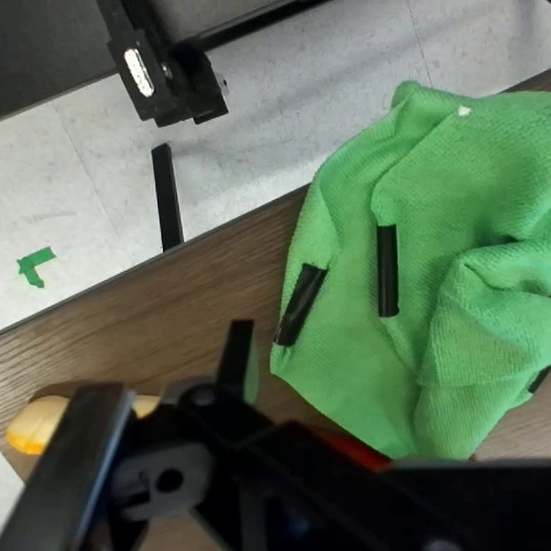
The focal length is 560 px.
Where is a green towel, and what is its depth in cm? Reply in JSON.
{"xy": [490, 173], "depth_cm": 26.2}
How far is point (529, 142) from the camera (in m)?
0.241
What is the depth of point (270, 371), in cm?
32.6
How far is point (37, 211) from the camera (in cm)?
102.2
